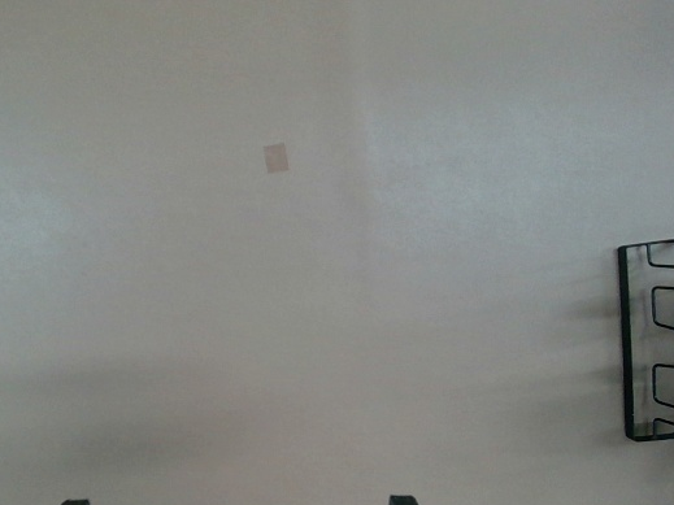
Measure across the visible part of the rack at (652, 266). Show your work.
Actual size ≈ 22.7 cm
Edges: (651, 242), (651, 439)
Size in the image = 439 − 242 = 197 px
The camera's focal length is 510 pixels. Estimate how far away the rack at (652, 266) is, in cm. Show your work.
Depth = focal length × actual size ÷ size in the image = 510 × 22.7 ÷ 197 = 58.8 cm
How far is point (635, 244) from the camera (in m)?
0.55
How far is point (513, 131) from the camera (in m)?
0.54
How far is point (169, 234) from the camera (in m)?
0.56
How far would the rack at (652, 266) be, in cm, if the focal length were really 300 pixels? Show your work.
Depth = focal length × actual size ÷ size in the image = 300 × 22.7 ÷ 197 = 34.6 cm
